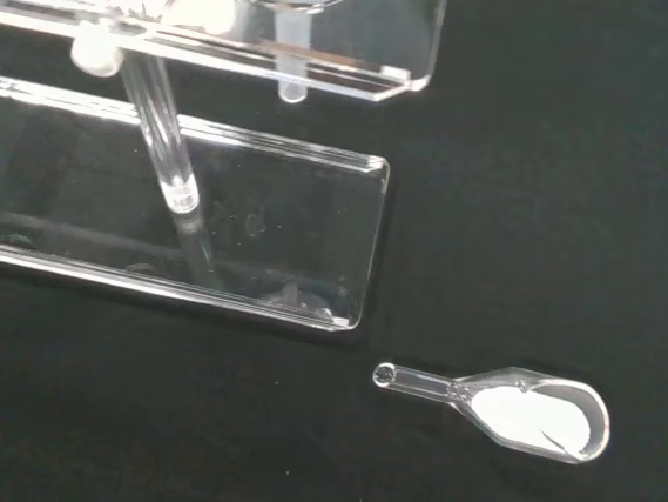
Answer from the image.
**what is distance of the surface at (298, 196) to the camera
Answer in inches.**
Around 14.7 inches

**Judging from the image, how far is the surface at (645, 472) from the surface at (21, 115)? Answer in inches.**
Around 14.0 inches

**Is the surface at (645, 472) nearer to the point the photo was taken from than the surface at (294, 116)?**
Yes

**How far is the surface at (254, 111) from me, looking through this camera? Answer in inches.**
Around 15.4 inches

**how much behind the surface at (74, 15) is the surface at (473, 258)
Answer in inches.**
Around 7.0 inches

